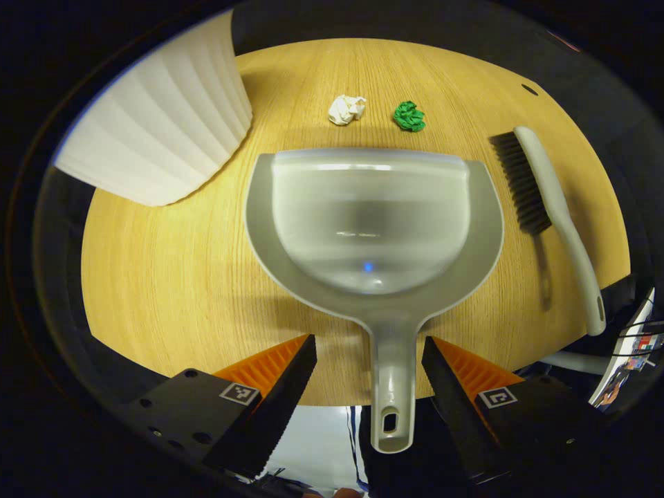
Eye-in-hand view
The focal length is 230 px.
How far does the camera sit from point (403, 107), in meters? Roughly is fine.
Estimated at 0.19 meters.
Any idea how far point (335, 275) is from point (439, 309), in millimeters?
Straight line: 81 millimeters.
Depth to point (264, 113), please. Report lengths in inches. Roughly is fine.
The camera is 9 inches from point (264, 113).
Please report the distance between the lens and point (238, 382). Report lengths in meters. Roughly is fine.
I'd estimate 0.08 meters.
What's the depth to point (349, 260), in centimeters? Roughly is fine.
The camera is 17 centimeters from point (349, 260).
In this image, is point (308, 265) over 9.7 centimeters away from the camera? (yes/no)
yes
